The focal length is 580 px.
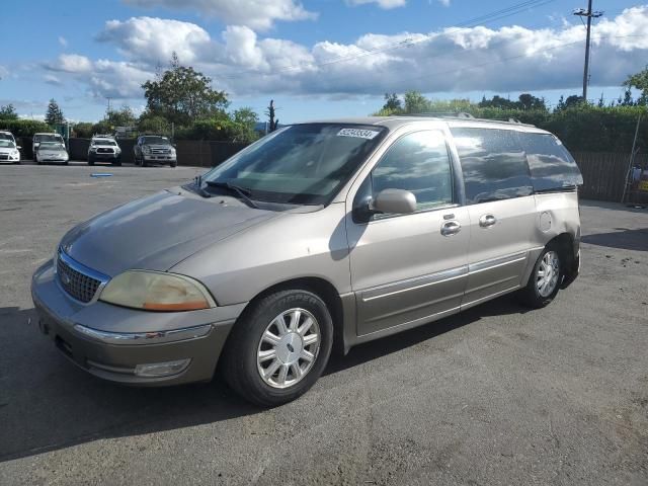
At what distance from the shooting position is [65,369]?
12.8 feet

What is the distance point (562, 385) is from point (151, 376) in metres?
2.72

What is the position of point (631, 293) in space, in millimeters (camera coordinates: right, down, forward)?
(3436, 560, 6508)

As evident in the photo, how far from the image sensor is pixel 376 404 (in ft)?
11.8

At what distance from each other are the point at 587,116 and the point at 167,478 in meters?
21.7

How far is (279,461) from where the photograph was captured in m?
2.96

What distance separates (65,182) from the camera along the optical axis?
61.3ft

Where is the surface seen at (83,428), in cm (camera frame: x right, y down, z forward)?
(-132, 102, 319)

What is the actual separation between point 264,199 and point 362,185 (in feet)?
2.17

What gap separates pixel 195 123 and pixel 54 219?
3327cm

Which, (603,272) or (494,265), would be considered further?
(603,272)

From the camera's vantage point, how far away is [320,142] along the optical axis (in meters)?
4.38

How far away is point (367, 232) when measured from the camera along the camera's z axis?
3.81 metres

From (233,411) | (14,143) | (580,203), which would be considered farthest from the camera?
(14,143)

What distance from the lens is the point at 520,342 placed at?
189 inches

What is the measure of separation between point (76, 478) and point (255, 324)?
1.15 metres

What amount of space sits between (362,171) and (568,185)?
3010 mm

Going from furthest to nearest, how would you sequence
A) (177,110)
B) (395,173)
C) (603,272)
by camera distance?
1. (177,110)
2. (603,272)
3. (395,173)

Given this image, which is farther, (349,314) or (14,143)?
(14,143)

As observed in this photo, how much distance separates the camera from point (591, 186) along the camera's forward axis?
20062mm

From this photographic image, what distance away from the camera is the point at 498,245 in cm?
490

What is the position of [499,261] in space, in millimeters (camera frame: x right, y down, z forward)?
(1486, 158, 4922)

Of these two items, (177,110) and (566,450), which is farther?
(177,110)
